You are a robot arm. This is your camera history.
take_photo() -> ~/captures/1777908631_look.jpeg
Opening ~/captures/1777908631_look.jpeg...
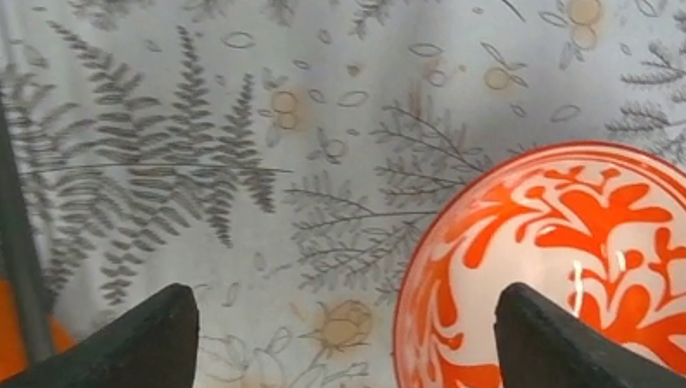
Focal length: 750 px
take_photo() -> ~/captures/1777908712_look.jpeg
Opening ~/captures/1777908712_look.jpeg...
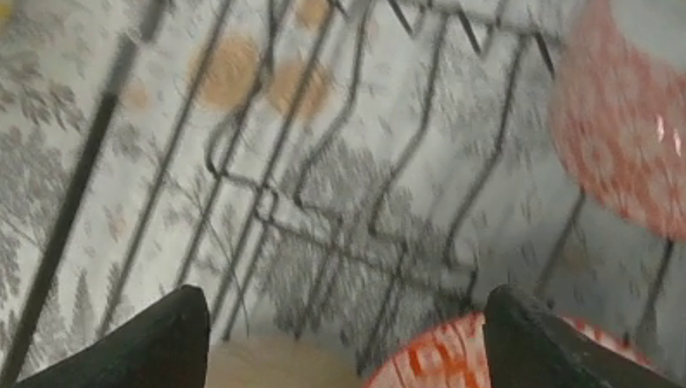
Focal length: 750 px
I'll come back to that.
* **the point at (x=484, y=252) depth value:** 316 millimeters
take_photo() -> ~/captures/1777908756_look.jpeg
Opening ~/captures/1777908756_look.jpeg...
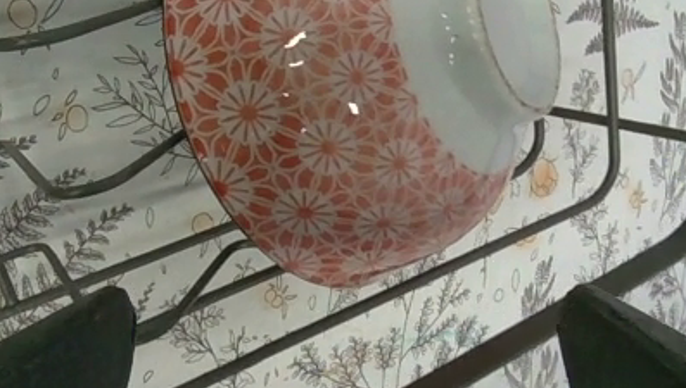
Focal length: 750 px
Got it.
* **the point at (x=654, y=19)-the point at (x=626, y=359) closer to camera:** the point at (x=626, y=359)
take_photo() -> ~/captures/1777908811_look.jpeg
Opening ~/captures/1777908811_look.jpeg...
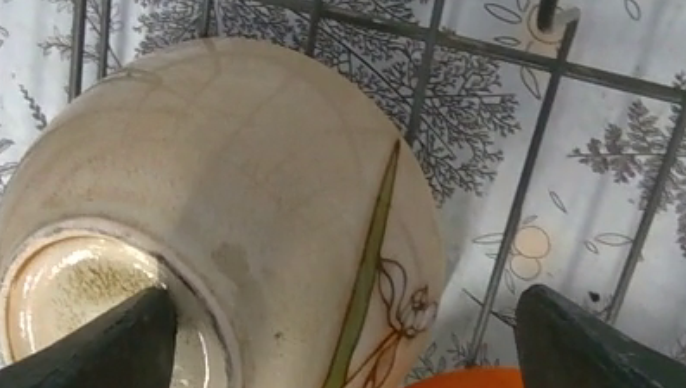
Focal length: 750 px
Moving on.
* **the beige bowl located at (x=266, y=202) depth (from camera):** 151 millimeters
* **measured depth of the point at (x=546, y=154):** 202 millimeters
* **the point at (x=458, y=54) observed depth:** 203 millimeters
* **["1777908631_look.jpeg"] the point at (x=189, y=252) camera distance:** 266 millimeters
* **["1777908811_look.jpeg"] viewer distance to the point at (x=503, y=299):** 217 millimeters
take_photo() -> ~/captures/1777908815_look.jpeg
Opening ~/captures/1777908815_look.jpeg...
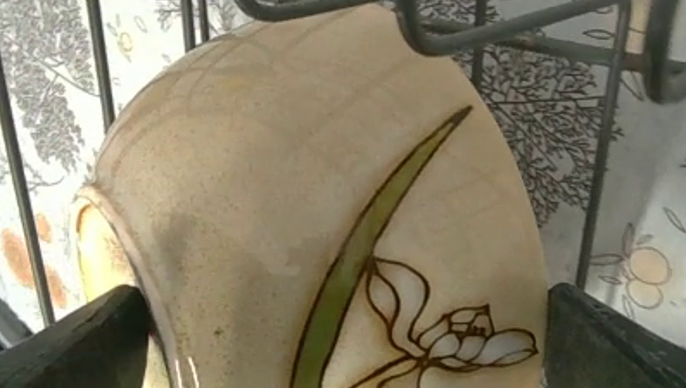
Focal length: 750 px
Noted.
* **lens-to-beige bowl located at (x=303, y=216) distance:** 125 millimeters
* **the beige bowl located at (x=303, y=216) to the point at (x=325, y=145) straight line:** 13 millimeters
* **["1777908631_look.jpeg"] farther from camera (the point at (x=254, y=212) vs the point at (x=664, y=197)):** the point at (x=254, y=212)
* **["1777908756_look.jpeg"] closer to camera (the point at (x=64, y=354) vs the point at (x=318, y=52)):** the point at (x=64, y=354)
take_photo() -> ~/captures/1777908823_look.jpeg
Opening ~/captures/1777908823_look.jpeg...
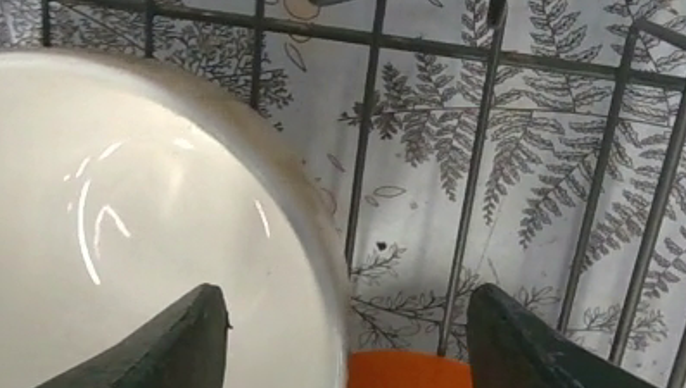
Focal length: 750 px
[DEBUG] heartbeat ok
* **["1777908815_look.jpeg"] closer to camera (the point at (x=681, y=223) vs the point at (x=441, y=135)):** the point at (x=441, y=135)
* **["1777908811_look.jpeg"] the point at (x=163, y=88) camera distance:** 166 millimeters
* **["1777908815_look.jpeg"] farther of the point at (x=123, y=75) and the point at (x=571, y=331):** the point at (x=123, y=75)
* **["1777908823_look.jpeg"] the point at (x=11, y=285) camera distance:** 195 millimeters
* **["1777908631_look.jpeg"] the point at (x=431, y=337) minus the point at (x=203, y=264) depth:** -44 millimeters
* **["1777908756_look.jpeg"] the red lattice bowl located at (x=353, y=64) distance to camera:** 154 millimeters
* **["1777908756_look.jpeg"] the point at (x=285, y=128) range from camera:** 157 millimeters
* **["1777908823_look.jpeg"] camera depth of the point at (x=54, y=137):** 187 millimeters
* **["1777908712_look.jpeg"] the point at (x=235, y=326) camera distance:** 350 millimeters
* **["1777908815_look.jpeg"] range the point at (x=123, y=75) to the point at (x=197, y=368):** 201 millimeters
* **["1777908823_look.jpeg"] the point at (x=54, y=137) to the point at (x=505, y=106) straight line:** 120 millimeters
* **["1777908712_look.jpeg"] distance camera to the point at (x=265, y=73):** 362 millimeters
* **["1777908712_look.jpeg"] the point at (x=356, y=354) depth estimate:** 329 millimeters
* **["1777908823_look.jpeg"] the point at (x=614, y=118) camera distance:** 202 millimeters
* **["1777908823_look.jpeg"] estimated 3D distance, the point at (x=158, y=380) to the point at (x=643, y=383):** 62 millimeters
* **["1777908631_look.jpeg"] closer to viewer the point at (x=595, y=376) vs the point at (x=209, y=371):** the point at (x=595, y=376)
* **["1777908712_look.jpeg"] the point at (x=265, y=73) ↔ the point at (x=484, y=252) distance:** 136 millimeters
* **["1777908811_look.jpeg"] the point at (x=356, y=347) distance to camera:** 160 millimeters
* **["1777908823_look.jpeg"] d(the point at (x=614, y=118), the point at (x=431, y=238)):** 63 millimeters
